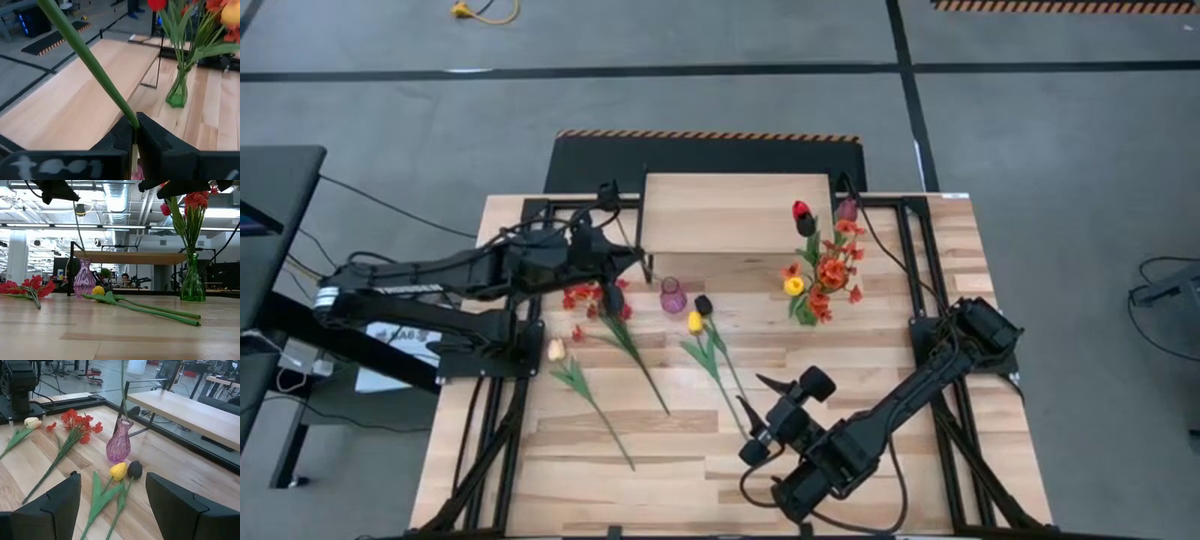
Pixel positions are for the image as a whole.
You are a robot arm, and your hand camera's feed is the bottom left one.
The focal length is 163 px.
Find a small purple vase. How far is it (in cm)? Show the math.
Pixel: (118, 446)
Opposite edges: (112, 462), (130, 420)
Apparent size = √((130 − 112)² + (462 − 420)²) = 46 px
Actual size ≈ 11.2 cm
Depth = focal length × actual size ÷ apparent size = 163 × 11.2 ÷ 46 = 39.7 cm
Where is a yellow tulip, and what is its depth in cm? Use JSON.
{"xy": [118, 470], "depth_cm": 35.7}
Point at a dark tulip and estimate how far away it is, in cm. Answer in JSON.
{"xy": [135, 468], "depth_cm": 37.2}
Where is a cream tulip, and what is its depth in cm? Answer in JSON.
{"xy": [31, 423], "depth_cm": 47.7}
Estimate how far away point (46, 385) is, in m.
3.616
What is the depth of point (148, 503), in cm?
32.9
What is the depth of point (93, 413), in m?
0.656
